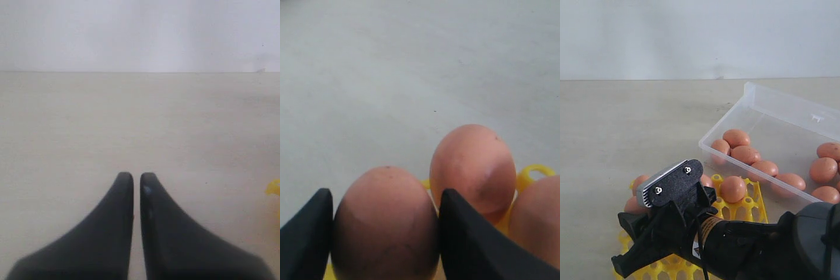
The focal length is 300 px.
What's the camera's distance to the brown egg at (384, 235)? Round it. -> about 10 cm
